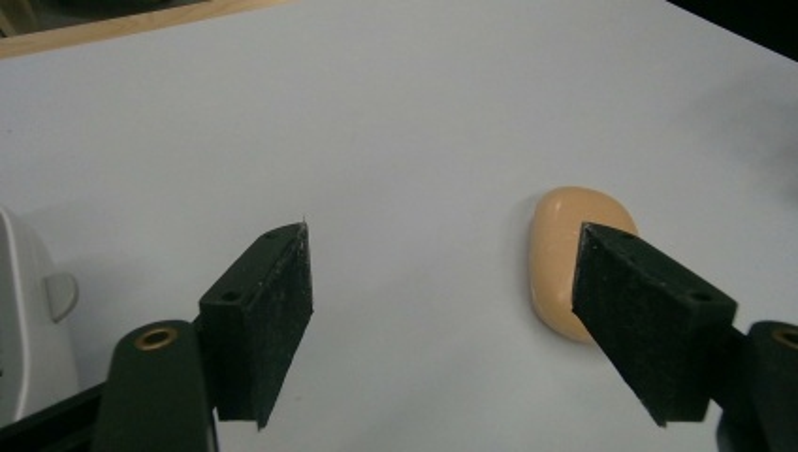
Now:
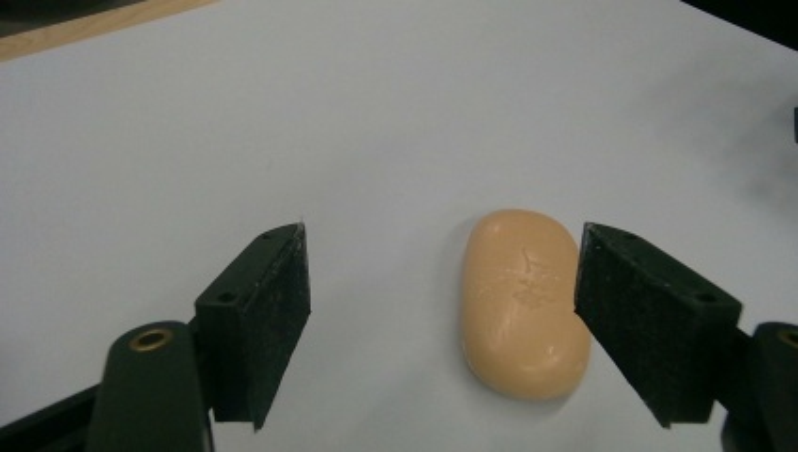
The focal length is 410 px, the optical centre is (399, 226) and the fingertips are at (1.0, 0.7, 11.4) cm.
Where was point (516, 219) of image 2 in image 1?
[577, 195]
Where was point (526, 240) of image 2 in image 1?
[587, 211]
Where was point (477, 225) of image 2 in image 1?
[542, 199]
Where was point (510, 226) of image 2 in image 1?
[572, 201]
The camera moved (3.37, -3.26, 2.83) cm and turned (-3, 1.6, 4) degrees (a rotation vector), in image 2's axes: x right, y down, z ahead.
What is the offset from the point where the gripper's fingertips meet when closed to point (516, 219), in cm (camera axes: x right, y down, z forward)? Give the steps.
Same point in image 1: (577, 195)
Lens distortion: small
Corrected for the turn = (577, 195) rotated by (3, -1.6, -4) degrees = (561, 162)
Shift in y = 162 - 219 = -57 px
Pixels from centre = 162 - 226 = -64 px
Depth = (focal length * move down - pixels from centre * move ahead) / shift = (410 * (-3.26) - (-64) * 2.83) / (-57) = (-1336.6 - (-181.12)) / (-57) = -1155.48 / (-57) = 20.3 cm
Right of the camera = (x - centre x) * depth / focal length = (516 - 399) * 20.3 / 410 = 5.8 cm
Down from the camera = (y - centre y) * depth / focal length = (219 - 226) * 20.3 / 410 = -0.3 cm
Offset = (right, down, depth) - fingertips = (5.8, -0.3, 20.3) - (1.0, 0.7, 11.4) = (4.8, -1.0, 8.9) cm
Between the fingers? no
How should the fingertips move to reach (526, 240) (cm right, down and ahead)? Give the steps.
Same point in image 1: (587, 211)
Lens distortion: small
Corrected for the turn = (587, 211) rotated by (3, -1.6, -4) degrees = (572, 177)
Shift in y = 177 - 240 = -63 px
Pixels from centre = 177 - 226 = -49 px
Depth = (focal length * move down - pixels from centre * move ahead) / shift = (410 * (-3.26) - (-49) * 2.83) / (-63) = (-1336.6 - (-138.67)) / (-63) = -1197.93 / (-63) = 19.0 cm
Right of the camera = (x - centre x) * depth / focal length = (526 - 399) * 19.0 / 410 = 5.9 cm
Down from the camera = (y - centre y) * depth / focal length = (240 - 226) * 19.0 / 410 = 0.6 cm
Offset = (right, down, depth) - fingertips = (5.9, 0.6, 19.0) - (1.0, 0.7, 11.4) = (4.9, -0.1, 7.6) cm
Between the fingers? no
